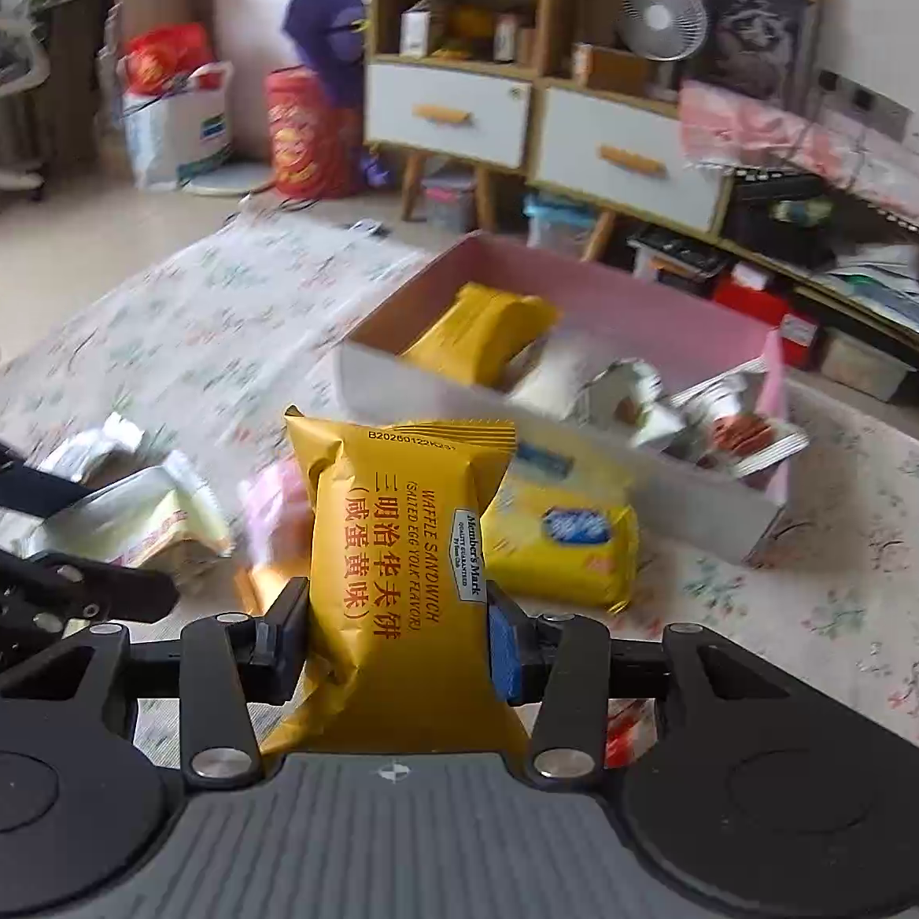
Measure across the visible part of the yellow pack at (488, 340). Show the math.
Real span: about 4.7 cm
Endpoints: (451, 307), (510, 360)
Apparent span = sqrt((510 - 451)^2 + (360 - 307)^2) = 79 px
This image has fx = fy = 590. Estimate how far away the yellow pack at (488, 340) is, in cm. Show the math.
Distance from the camera = focal length * real span / apparent span = 590 * 4.7 / 79 = 35.1 cm
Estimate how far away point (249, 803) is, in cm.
4.9
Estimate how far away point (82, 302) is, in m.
1.098
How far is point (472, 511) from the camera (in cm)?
13.0
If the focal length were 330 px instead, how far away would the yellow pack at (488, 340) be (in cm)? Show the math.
Distance from the camera = focal length * real span / apparent span = 330 * 4.7 / 79 = 19.6 cm
